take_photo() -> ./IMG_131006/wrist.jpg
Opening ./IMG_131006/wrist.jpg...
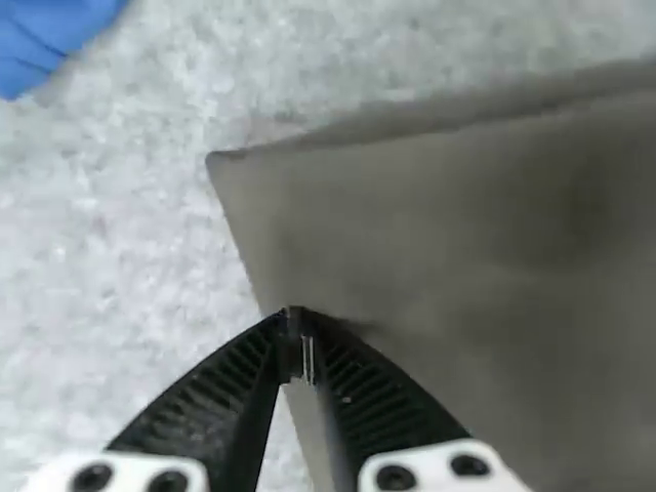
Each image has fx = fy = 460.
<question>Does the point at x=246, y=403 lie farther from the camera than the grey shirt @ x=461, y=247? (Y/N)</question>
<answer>N</answer>
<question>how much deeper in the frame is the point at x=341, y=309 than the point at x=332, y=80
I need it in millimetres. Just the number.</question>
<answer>24</answer>
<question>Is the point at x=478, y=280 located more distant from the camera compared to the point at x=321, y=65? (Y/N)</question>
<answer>Y</answer>
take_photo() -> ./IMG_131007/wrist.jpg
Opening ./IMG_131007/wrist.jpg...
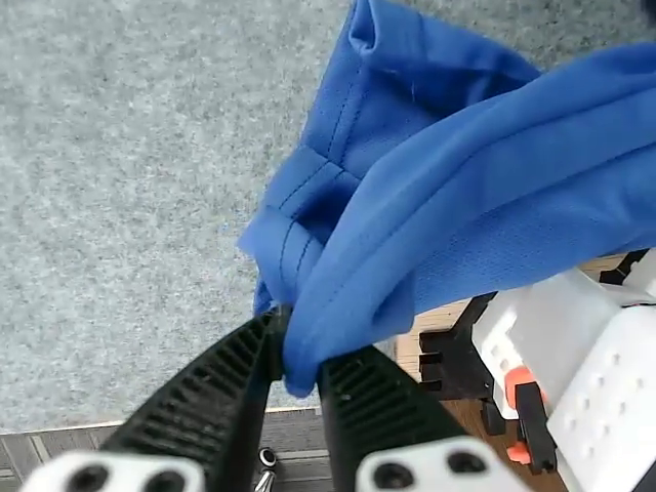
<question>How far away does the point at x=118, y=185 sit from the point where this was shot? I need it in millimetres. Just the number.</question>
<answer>200</answer>
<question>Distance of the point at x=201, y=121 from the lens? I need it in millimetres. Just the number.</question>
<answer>188</answer>
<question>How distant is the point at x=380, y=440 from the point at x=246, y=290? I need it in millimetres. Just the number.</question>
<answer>142</answer>
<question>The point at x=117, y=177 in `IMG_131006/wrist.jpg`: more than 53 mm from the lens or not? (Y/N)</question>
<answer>Y</answer>
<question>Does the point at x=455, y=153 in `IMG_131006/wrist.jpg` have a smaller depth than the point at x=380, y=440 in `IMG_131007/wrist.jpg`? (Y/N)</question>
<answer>N</answer>
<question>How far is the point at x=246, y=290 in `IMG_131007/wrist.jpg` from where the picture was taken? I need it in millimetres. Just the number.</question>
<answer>219</answer>
